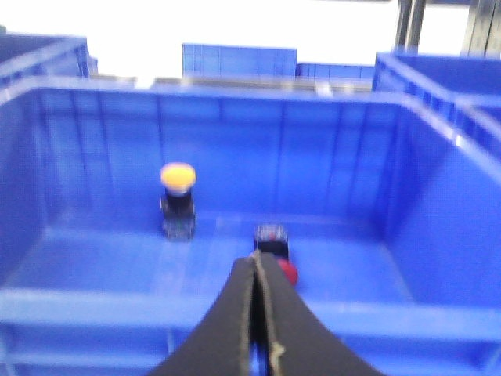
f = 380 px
(1) How wide is the yellow button at pixel column 178, row 178 from the gripper's point of view (inches)? Tell me briefly.
Solution: Close to 1.5 in.
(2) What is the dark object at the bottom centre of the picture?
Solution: the gripper's fingers
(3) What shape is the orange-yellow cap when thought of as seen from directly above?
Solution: round
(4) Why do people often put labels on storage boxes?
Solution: So they can tell what is inside without opening them.
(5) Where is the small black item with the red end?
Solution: inside the blue bin
